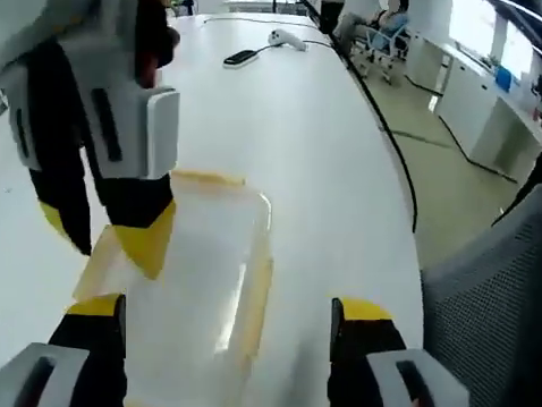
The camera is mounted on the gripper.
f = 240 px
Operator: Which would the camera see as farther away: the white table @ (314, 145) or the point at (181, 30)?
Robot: point at (181, 30)
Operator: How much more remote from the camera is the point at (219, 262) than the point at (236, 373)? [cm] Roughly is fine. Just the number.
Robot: 6
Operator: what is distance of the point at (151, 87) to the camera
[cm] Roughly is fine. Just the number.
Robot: 7
